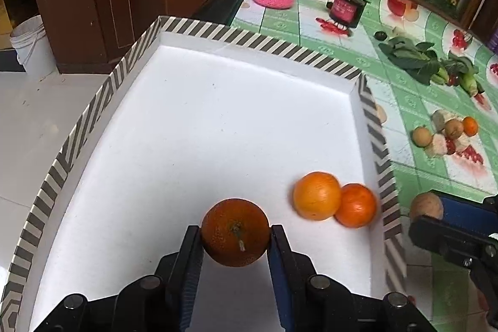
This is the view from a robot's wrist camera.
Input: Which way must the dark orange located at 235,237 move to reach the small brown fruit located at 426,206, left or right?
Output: right
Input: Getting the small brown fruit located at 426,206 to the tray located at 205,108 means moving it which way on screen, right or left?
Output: left
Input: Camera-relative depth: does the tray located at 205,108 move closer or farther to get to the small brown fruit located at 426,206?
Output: closer
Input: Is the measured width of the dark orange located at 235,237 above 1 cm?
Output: yes
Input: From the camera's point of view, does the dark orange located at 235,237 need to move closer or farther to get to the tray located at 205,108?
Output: farther
